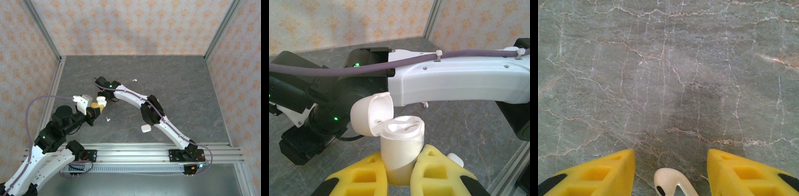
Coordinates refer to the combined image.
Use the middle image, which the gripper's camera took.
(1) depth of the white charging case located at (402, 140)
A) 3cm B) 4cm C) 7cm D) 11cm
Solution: C
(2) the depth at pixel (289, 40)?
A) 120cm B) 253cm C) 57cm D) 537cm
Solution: C
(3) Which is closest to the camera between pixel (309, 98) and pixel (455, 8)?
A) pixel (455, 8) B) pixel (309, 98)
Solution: B
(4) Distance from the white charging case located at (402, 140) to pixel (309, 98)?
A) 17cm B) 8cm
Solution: A
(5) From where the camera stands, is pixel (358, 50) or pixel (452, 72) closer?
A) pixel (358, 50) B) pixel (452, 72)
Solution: B
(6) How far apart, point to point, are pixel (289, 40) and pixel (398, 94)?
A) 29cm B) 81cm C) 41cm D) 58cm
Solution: D
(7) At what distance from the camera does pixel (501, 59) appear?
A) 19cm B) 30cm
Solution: A
